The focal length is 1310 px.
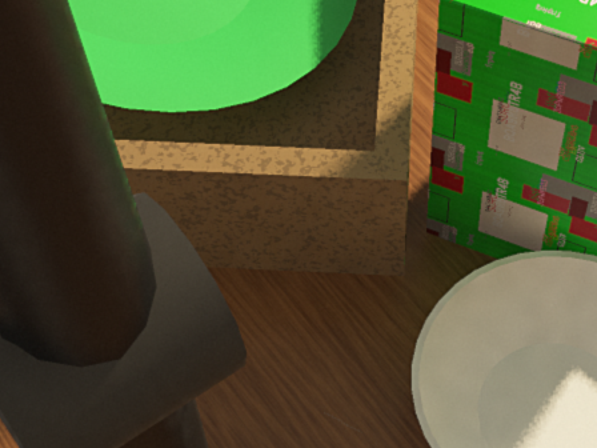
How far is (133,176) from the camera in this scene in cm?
53.6

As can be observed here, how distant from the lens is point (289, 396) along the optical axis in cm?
55.5

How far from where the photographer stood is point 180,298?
33.5cm

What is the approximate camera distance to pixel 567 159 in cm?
50.4

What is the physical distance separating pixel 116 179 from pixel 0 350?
0.057 metres

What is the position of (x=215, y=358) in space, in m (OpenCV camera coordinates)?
(-0.022, 0.035, 0.345)

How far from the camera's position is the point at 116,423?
33.7 centimetres

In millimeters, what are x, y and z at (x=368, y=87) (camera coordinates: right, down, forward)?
(34, -67, 640)

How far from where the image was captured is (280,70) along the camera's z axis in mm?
602

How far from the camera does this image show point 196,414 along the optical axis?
15.70 inches

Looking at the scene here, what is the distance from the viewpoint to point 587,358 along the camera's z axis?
0.552 meters
